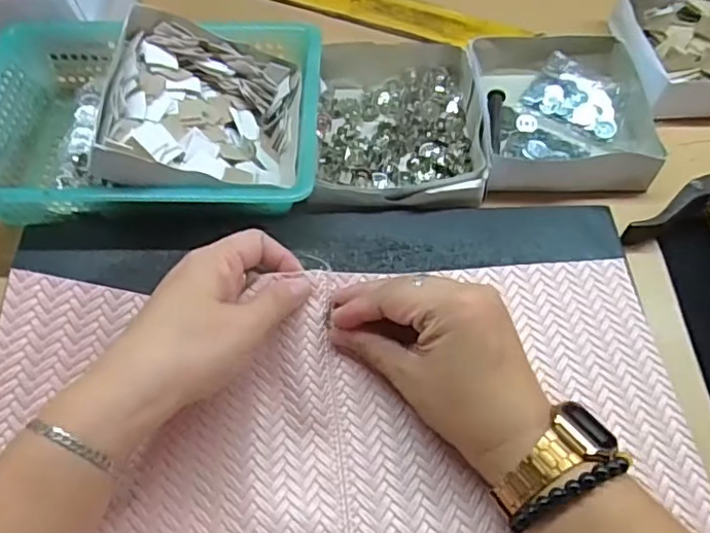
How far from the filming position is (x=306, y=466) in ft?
1.084

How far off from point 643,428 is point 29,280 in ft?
1.158

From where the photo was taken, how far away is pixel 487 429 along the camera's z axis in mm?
296

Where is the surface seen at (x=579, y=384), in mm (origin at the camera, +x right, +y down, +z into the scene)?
(132, 69, 355)

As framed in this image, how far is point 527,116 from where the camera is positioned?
1.615 ft

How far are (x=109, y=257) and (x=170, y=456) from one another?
0.143 meters

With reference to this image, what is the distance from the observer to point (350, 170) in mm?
459

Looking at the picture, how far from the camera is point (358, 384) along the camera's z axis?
35.2 centimetres

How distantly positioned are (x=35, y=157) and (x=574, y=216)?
0.410 meters

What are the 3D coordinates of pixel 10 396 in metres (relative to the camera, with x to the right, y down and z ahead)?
(-0.183, 0.069, 0.321)

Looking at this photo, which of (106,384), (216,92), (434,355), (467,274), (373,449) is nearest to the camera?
(106,384)

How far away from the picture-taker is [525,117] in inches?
19.39

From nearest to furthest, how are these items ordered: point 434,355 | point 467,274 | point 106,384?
1. point 106,384
2. point 434,355
3. point 467,274

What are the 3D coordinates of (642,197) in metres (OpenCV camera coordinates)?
(0.218, -0.053, 0.457)

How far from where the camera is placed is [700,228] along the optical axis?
425 millimetres

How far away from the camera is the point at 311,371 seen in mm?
348

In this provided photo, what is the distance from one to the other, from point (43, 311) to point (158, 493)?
0.391 ft

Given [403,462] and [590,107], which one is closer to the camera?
[403,462]

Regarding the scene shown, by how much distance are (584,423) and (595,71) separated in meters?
0.336

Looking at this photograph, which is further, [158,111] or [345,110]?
[345,110]

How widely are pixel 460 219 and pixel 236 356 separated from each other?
193 mm

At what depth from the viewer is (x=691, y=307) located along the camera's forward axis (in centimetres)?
40.1

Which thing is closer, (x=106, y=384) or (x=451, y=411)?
(x=106, y=384)
